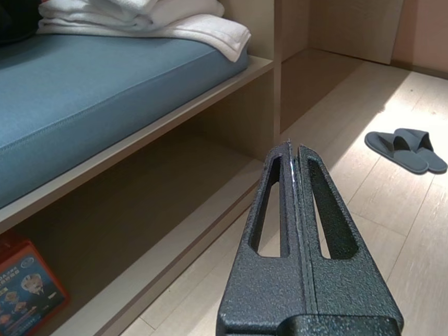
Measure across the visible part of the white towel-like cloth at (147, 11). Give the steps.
Real size ≈ 42.2 cm
Edges: (43, 16), (223, 8)
Size in pixels = √((223 − 43)² + (16 − 8)²) = 180 px
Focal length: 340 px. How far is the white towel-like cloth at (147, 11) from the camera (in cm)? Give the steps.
Distance from the camera = focal length × real size ÷ size in pixels = 340 × 42.2 ÷ 180 = 79.7 cm
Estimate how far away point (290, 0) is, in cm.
179.9
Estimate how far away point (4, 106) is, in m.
0.506
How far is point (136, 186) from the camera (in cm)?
102.7
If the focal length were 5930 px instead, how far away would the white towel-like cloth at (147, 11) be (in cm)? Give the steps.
Distance from the camera = focal length × real size ÷ size in pixels = 5930 × 42.2 ÷ 180 = 1390.3 cm
